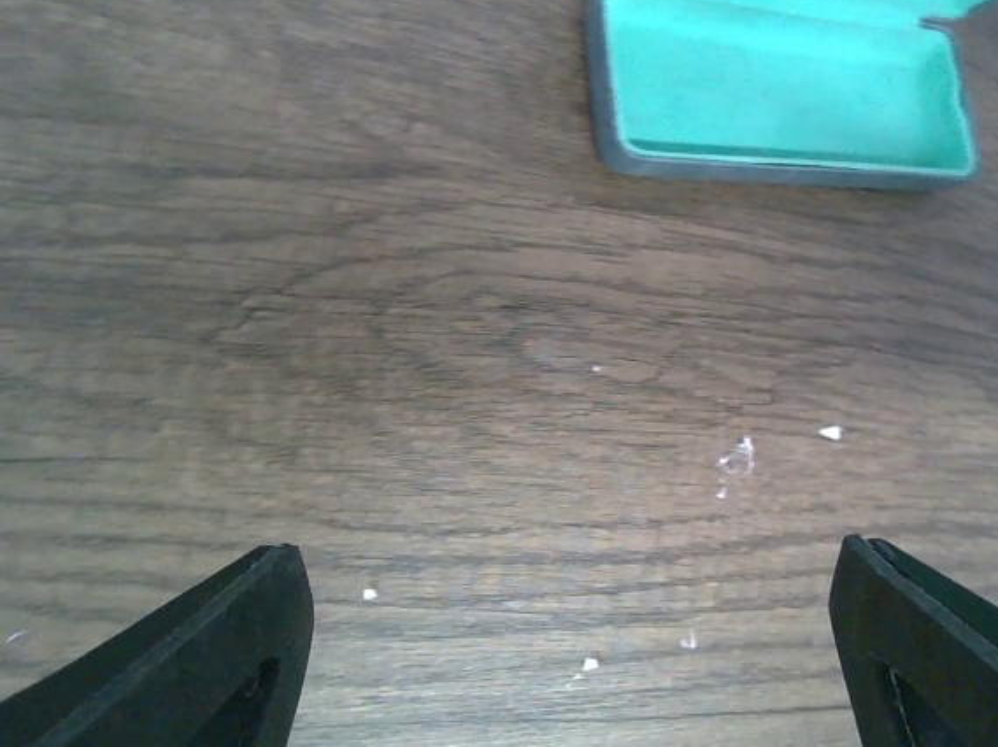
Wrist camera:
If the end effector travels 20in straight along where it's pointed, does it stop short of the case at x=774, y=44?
No

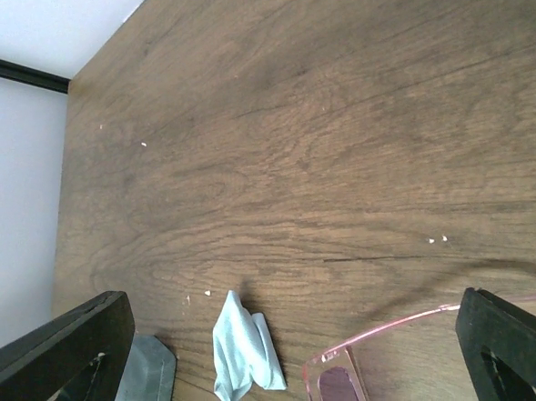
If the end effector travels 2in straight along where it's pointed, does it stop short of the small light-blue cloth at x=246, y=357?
Yes

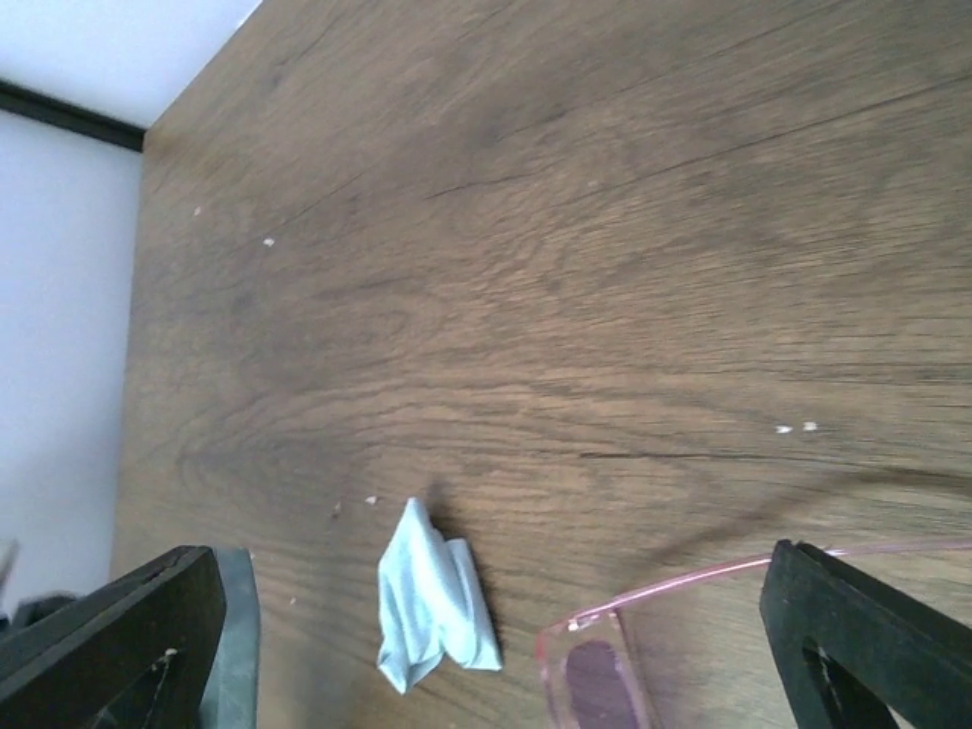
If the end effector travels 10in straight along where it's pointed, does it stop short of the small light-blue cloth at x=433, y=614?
No

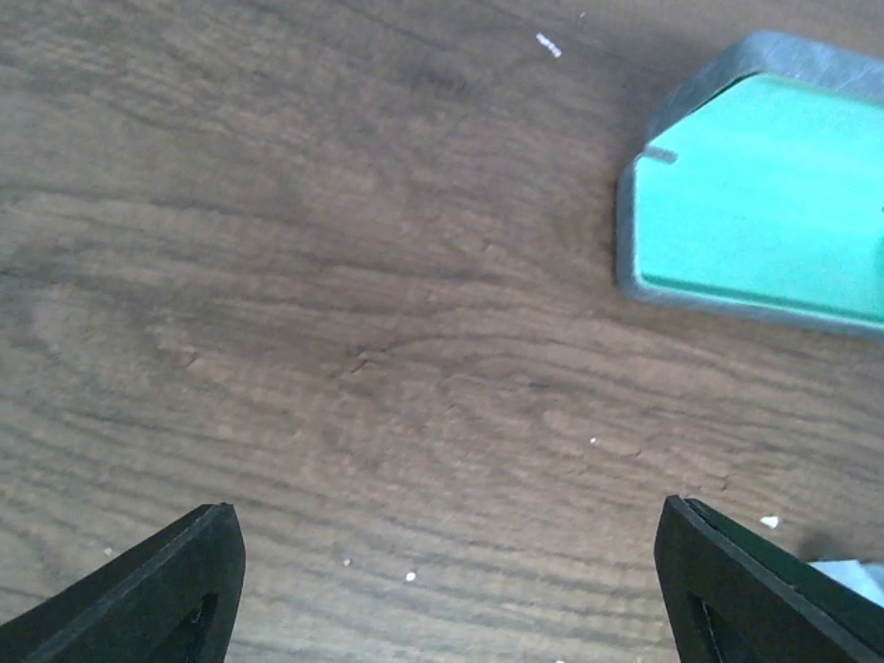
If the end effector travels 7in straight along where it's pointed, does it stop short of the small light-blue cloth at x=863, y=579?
No

